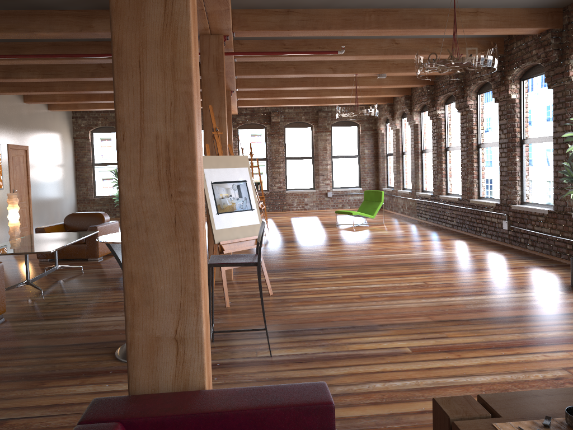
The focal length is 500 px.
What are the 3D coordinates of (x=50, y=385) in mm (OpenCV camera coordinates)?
(-1582, 1297, 3325)

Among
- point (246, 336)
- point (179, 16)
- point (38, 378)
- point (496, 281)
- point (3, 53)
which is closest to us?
point (179, 16)

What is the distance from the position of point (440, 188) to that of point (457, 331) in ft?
23.8

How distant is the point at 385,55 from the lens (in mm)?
7834

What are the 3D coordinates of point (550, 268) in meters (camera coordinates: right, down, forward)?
(3.41, 0.98, 6.39)

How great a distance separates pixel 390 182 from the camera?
49.5ft

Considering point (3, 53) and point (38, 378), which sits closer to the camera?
point (38, 378)

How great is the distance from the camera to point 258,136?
15.6 meters

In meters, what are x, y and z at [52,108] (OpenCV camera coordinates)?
(-6.13, -2.18, 13.02)

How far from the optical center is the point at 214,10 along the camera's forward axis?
5.21 metres

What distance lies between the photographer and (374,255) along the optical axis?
7712 millimetres

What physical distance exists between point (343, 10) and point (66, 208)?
427 inches

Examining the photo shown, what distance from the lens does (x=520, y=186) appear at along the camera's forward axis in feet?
26.2

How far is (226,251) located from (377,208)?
707cm

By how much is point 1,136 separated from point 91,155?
4.66 metres

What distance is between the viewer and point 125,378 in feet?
11.2

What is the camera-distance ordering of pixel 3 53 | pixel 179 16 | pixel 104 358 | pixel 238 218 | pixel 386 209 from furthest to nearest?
1. pixel 386 209
2. pixel 3 53
3. pixel 238 218
4. pixel 104 358
5. pixel 179 16

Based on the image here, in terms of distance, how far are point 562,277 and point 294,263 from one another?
11.3 ft

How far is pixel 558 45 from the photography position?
655cm

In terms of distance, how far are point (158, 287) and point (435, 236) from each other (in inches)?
329

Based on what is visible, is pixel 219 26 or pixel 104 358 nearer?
pixel 104 358

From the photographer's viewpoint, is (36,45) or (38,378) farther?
(36,45)

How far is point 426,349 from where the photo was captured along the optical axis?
12.3 ft
